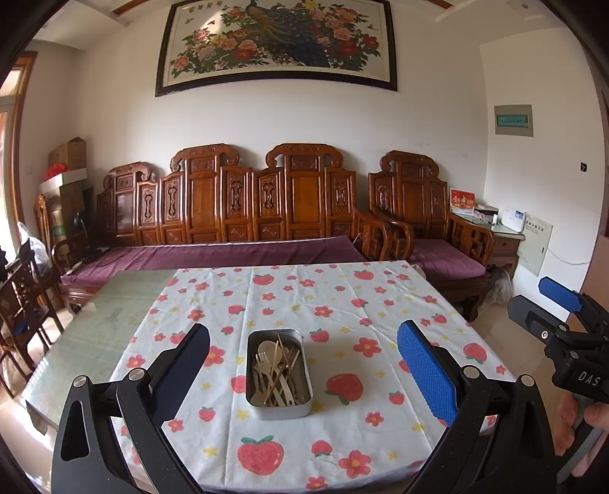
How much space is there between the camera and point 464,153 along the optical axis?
153.2cm

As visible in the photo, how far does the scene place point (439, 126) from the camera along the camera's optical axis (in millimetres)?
1445

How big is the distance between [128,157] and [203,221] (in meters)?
0.903

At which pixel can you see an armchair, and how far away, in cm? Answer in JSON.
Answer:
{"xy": [437, 243], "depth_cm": 151.4}

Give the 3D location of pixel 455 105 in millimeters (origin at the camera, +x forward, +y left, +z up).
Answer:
(1364, -1289, 1307)

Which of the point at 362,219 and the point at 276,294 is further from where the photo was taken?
the point at 362,219

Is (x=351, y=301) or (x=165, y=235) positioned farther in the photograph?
(x=165, y=235)

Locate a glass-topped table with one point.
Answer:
(102, 319)

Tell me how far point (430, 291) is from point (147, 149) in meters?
1.984

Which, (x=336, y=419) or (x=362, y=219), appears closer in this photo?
(x=336, y=419)

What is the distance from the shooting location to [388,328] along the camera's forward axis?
1.986ft

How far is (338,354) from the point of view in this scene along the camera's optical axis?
1.724 feet

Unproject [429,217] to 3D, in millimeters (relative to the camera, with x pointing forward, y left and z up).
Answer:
(1610, -975, 319)

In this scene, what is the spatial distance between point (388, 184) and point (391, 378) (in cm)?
143.0

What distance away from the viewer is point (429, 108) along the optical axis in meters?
1.384

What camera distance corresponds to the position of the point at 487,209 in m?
1.519

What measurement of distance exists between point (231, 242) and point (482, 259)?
1673mm

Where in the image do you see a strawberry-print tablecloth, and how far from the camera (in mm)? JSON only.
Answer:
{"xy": [342, 304], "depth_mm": 717}

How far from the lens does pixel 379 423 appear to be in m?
0.346

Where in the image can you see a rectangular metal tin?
[278,402]

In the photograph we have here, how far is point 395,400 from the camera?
391mm
